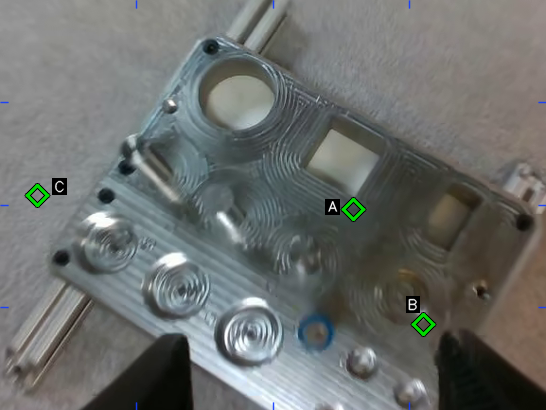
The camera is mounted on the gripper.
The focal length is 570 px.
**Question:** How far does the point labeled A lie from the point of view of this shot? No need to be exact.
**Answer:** The point labeled A lies at roughly 13 in from the camera.

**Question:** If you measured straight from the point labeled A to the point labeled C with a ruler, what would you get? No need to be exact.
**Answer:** Taking depth into account, the point labeled A and the point labeled C are 9 in apart.

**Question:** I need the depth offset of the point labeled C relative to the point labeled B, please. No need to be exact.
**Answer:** The depth gap between the point labeled B and the farther point labeled C is 3 in.

